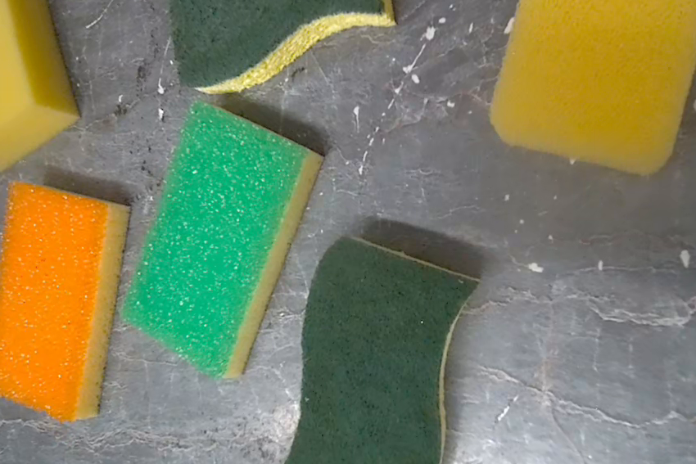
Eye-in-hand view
Packing a shelf left to right in the order shown in the photo, does the bright green sponge @ (x=237, y=186) go in before or after the orange sponge @ (x=51, y=317)?
Answer:
after
If every pixel's y is replaced by the image height minus y, which side of the orange sponge @ (x=51, y=317) does the bright green sponge @ (x=237, y=186) land on, left or right?
Answer:
right
